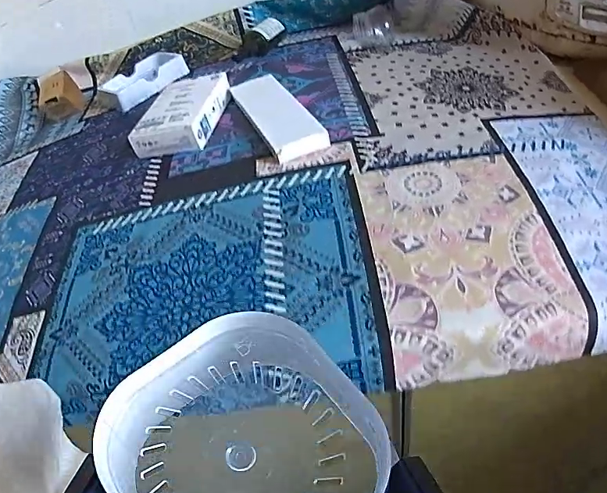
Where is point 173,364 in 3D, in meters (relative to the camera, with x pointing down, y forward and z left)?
(0.030, 0.118, 0.033)

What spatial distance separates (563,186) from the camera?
332 millimetres

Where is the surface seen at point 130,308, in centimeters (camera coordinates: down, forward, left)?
(4.2, 32.6, 12.3)

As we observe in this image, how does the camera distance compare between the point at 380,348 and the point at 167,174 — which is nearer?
the point at 380,348

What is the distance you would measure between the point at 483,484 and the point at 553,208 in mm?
409

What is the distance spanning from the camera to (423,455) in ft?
1.439

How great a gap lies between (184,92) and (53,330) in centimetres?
28.7

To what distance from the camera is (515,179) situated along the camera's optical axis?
0.344 metres

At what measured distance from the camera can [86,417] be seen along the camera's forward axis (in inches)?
11.27

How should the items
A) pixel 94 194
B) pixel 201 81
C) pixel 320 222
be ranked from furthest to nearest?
pixel 201 81 > pixel 94 194 > pixel 320 222

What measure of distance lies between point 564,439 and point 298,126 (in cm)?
42.1

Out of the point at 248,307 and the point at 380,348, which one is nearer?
the point at 380,348

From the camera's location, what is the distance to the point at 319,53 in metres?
0.569

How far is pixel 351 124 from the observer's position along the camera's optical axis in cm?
43.2

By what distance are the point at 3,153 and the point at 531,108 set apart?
2.196 feet

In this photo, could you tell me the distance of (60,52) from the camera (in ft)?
2.108

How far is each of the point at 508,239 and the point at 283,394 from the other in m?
0.234

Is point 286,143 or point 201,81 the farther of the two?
point 201,81

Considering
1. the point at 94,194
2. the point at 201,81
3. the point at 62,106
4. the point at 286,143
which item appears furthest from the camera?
the point at 62,106

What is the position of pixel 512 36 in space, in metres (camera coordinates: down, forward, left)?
(-0.251, 0.483, -0.242)

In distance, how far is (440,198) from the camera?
342mm

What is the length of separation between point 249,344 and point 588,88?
0.476 metres

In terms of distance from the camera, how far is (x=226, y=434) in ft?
0.396
